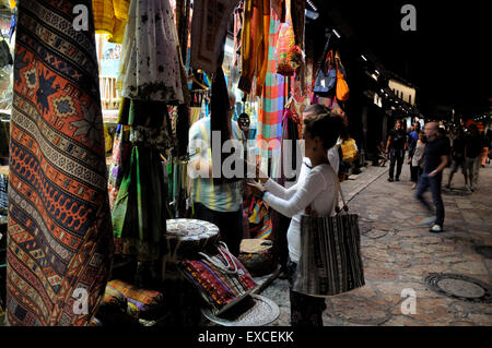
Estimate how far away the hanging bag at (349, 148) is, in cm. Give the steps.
Edge pixels: (349, 138), (349, 162)
Real size ≈ 38.8 cm
Apparent size = 162 - 138 = 24 px
Focal length ≈ 330 px
Depth = focal length · real size / apparent size = 330 · 38.8 / 24 = 533.5 cm
